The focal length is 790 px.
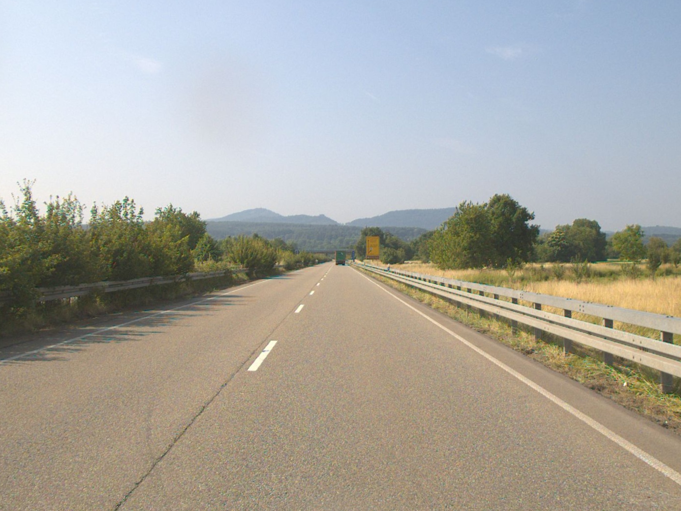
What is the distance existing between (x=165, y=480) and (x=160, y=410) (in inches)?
99.8

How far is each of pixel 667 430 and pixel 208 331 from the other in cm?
1070

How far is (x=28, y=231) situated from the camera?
53.0 feet

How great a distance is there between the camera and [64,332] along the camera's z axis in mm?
16077

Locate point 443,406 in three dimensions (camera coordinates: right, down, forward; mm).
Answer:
(1104, 1546, 8526)

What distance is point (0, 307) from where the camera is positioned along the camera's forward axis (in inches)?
624

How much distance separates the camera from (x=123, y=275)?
23790 millimetres

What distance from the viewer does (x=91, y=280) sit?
63.3 feet

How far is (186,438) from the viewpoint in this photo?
679cm

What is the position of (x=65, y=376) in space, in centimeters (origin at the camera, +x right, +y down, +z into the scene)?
(-345, 145, 1002)

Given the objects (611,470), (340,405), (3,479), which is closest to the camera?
(3,479)

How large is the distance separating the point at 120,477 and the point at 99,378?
4.58 metres

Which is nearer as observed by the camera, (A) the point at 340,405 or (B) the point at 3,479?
(B) the point at 3,479

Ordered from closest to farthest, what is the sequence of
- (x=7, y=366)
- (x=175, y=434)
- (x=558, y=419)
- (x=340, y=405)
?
(x=175, y=434), (x=558, y=419), (x=340, y=405), (x=7, y=366)

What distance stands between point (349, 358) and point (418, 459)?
6115 millimetres

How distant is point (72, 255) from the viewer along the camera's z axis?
18571 mm

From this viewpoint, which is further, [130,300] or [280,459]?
[130,300]

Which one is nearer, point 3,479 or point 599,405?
point 3,479

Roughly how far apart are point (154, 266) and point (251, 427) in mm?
21539

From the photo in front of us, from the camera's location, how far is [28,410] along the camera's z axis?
7.96 meters

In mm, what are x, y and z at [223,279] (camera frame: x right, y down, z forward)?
(-6713, 1314, 45633)

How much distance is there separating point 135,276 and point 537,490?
2050 centimetres

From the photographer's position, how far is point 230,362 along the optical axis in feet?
38.2
